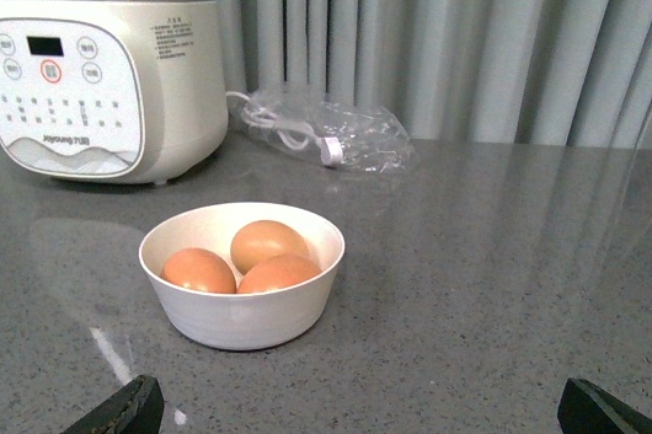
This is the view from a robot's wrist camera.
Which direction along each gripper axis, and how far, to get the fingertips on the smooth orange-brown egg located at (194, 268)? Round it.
7 cm left, 6 cm down, 16 cm forward.

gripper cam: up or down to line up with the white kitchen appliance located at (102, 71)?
Up.

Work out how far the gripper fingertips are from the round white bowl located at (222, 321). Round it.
16 cm.

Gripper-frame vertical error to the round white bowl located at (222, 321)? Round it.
7 cm down.

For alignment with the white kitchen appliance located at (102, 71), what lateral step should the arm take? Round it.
18 cm left.

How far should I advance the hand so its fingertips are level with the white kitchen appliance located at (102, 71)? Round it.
36 cm.

